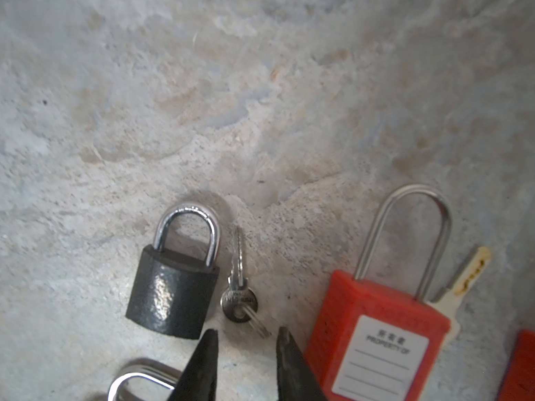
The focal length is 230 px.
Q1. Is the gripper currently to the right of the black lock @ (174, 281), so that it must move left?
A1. Yep.

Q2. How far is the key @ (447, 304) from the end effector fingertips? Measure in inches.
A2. 3.7 inches.

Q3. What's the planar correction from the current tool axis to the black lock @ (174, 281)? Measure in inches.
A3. Left 1.0 inches, up 0.9 inches.

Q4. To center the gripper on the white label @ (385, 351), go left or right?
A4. Right.

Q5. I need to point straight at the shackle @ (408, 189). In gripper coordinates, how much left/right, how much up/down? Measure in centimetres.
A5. Right 7.2 centimetres, up 5.0 centimetres.

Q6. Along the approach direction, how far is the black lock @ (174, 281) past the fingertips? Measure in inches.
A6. 0.3 inches.

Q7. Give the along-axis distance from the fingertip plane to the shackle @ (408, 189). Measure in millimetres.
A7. 30 millimetres.

